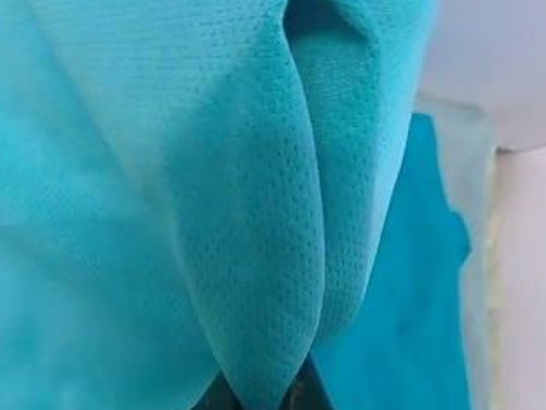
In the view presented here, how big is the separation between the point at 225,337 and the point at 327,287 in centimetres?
2.0

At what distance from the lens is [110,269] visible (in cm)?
15.1

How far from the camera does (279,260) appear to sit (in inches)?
4.45

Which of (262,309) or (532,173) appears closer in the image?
(262,309)

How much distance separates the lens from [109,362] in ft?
0.527

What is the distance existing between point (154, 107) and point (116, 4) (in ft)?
0.075

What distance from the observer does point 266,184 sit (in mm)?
112

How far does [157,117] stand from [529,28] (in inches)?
10.22

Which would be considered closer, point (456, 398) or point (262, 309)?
point (262, 309)

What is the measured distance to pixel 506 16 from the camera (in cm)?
31.4

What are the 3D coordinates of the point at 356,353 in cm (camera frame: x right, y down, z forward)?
(4.0, 7.0, 32.0)

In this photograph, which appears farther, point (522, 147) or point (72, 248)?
point (522, 147)

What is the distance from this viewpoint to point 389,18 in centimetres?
12.6

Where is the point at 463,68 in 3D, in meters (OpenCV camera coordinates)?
(0.102, -0.072, 0.372)

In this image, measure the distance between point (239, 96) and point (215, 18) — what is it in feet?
0.045

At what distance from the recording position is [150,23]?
12.1cm

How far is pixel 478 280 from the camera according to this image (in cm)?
42.8
